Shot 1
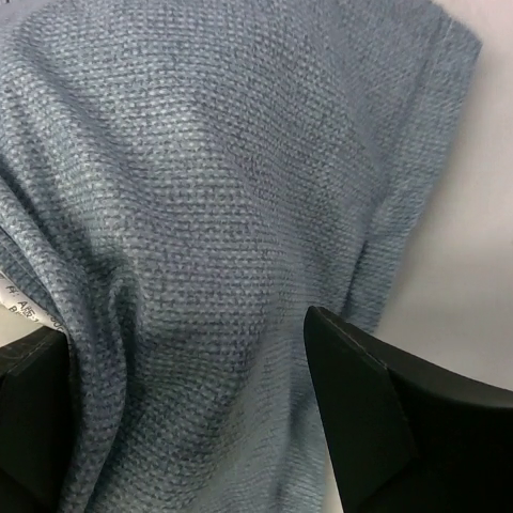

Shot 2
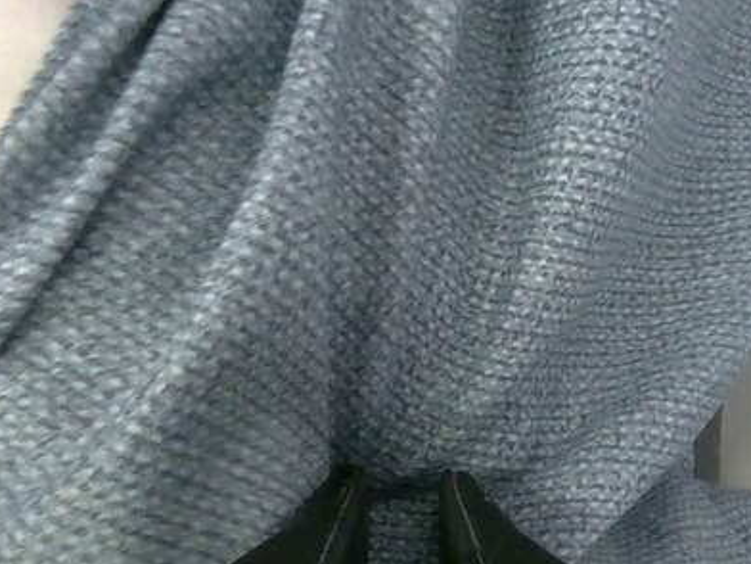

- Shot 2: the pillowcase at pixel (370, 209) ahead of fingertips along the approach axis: 24 millimetres
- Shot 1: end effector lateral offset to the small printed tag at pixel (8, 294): Left 55 millimetres
